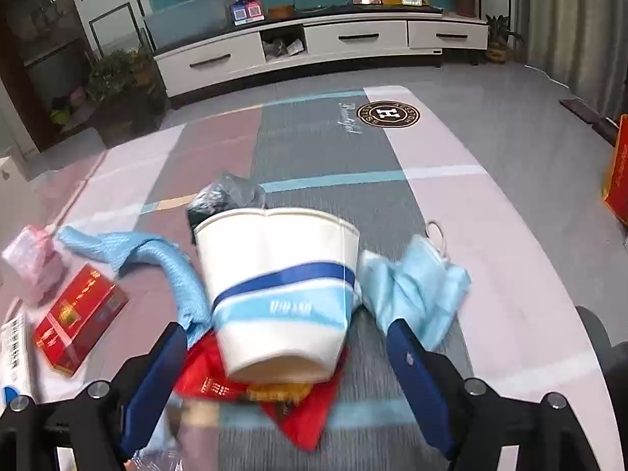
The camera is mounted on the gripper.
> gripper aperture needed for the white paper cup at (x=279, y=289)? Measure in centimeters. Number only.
7.3
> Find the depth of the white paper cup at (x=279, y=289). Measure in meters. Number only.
0.143
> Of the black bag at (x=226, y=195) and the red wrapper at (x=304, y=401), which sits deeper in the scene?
black bag
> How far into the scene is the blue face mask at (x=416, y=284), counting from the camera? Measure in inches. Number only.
6.0
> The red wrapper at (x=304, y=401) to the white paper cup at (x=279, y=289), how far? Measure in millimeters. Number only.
66
